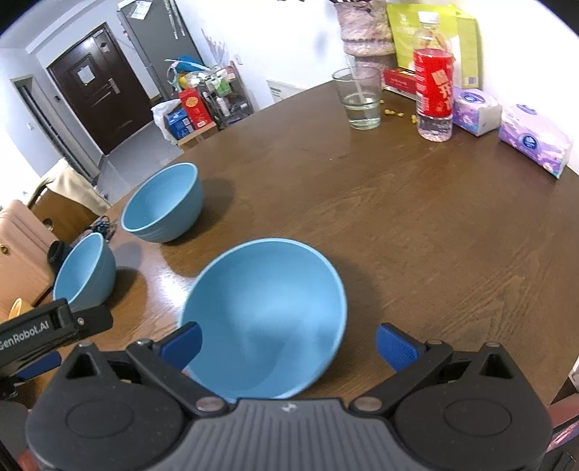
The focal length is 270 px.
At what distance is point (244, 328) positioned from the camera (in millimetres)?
270

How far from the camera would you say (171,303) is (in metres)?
0.341

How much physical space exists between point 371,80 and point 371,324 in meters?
0.380

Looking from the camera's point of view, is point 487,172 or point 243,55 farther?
point 243,55

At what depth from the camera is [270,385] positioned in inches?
9.08

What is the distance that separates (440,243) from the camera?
27.9 cm

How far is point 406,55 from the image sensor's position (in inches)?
17.08

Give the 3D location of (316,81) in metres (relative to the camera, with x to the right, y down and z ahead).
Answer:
(0.106, -0.739, 0.930)

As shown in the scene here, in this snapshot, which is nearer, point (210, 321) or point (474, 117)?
point (210, 321)

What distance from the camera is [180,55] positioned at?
2.062 meters

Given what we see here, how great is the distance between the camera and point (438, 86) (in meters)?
0.294

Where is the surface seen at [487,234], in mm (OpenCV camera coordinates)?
(240, -32, 264)

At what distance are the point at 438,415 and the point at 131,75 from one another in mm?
5035

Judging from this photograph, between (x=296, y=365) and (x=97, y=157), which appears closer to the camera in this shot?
(x=296, y=365)

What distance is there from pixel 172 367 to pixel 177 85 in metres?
2.809

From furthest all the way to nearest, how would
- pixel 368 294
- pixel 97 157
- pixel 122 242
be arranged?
pixel 97 157
pixel 122 242
pixel 368 294

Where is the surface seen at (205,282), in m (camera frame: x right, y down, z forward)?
(-0.084, 0.021, 0.254)

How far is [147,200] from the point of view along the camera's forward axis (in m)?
0.427

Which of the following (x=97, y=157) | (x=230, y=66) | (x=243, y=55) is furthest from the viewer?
(x=97, y=157)

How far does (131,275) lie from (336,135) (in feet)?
1.452

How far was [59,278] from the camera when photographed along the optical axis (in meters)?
0.364

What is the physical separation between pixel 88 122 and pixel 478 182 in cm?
514.9

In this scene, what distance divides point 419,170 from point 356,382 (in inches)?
12.04
